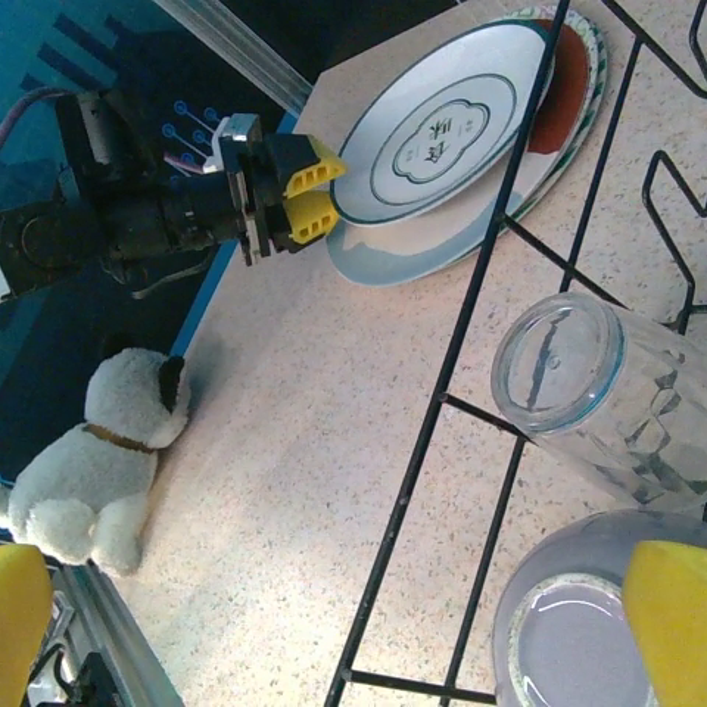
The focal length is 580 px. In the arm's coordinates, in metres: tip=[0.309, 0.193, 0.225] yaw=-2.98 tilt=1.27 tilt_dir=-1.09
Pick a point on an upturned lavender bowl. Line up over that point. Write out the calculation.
Upturned lavender bowl: at (589, 641)
Spot straight below the gripper: right of the image
Error right in the image ≈ -0.015 m
Error up in the image ≈ 0.010 m
Image right, in the arm's axes = (cos(yaw), sin(yaw)) = (cos(-2.98), sin(-2.98)) = (-0.987, -0.161)
Image up, in the arm's axes = (-sin(yaw), cos(yaw)) = (0.161, -0.987)
Move = error right × image right + error up × image up = -0.015 × (-0.987, -0.161) + 0.010 × (0.161, -0.987) = (0.016, -0.007) m
Target = tip + move = (0.309, 0.193) + (0.016, -0.007) = (0.325, 0.186) m
Length of the move = √(0.016² + (-0.007)²) = 0.017 m
Lined up before the move (within 0.02 m)? 0.017 < 0.02, so yes
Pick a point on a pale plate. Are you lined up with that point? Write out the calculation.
Pale plate: at (398, 255)
Spot straight below the gripper: right of the image
Error right in the image ≈ -0.114 m
Error up in the image ≈ 0.322 m
Image right, in the arm's axes = (cos(yaw), sin(yaw)) = (cos(-2.98), sin(-2.98)) = (-0.987, -0.161)
Image up, in the arm's axes = (-sin(yaw), cos(yaw)) = (0.161, -0.987)
Move = error right × image right + error up × image up = -0.114 × (-0.987, -0.161) + 0.322 × (0.161, -0.987) = (0.164, -0.299) m
Target = tip + move = (0.309, 0.193) + (0.164, -0.299) = (0.473, -0.106) m
Length of the move = √(0.164² + (-0.299)²) = 0.341 m
Lined up (within 0.02 m)? 0.341 ≥ 0.02, so no
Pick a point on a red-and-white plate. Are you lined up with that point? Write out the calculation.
Red-and-white plate: at (570, 67)
Spot straight below the gripper: right of the image
Error right in the image ≈ 0.055 m (as if seen from straight overhead; perspective puts the point's pixel left of the landing spot)
Error up in the image ≈ 0.375 m
Image right, in the arm's axes = (cos(yaw), sin(yaw)) = (cos(-2.98), sin(-2.98)) = (-0.987, -0.161)
Image up, in the arm's axes = (-sin(yaw), cos(yaw)) = (0.161, -0.987)
Move = error right × image right + error up × image up = 0.055 × (-0.987, -0.161) + 0.375 × (0.161, -0.987) = (0.006, -0.379) m
Target = tip + move = (0.309, 0.193) + (0.006, -0.379) = (0.315, -0.186) m
Length of the move = √(0.006² + (-0.379)²) = 0.379 m
Lined up (within 0.02 m)? 0.379 ≥ 0.02, so no
